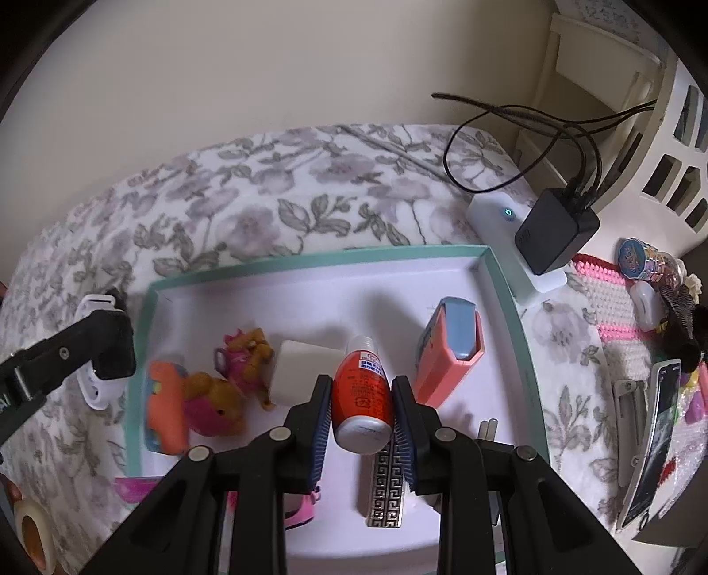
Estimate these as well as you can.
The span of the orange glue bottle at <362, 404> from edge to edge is 1 in.
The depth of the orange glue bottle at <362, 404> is 4 in.
